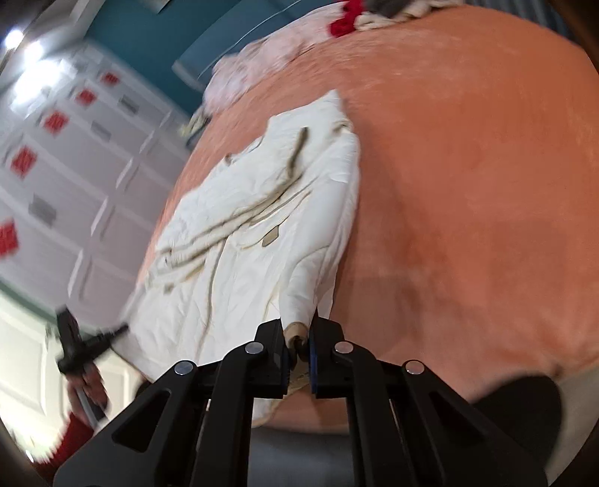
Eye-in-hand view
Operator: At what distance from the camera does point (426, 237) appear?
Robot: It's 19.2 centimeters away.
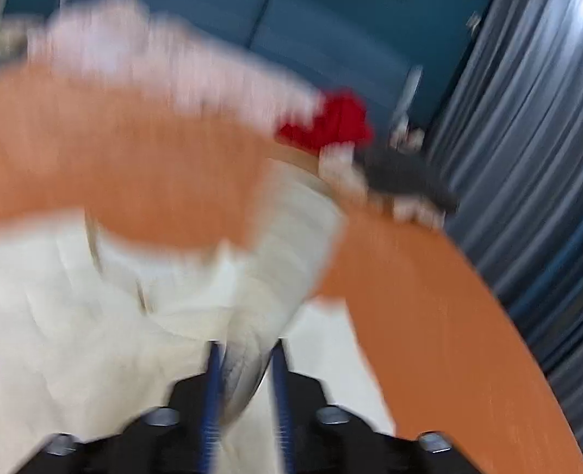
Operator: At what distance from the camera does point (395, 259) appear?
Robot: It's 81.0 centimeters away.
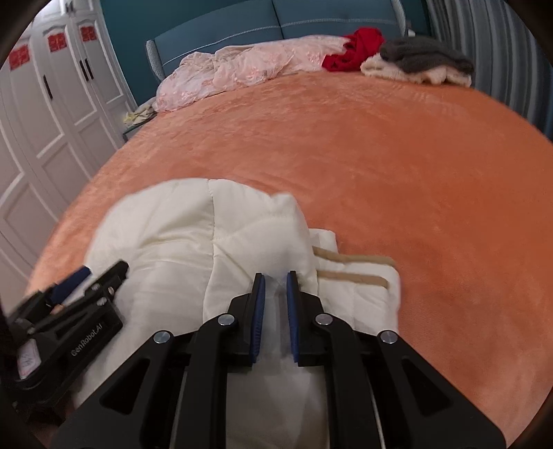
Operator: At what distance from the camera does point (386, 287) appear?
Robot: It's 11.5 centimeters away.
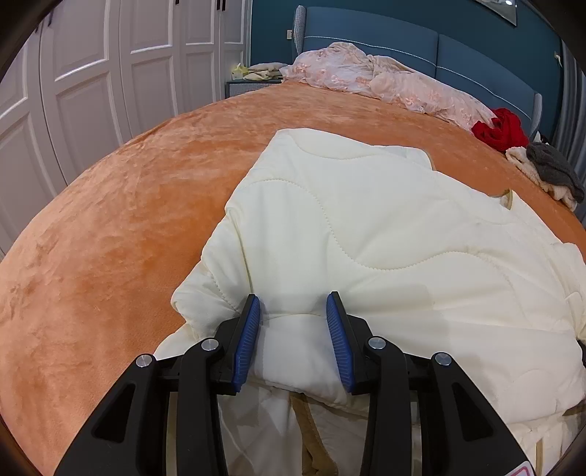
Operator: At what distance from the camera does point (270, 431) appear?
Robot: It's 7.7 centimeters away.
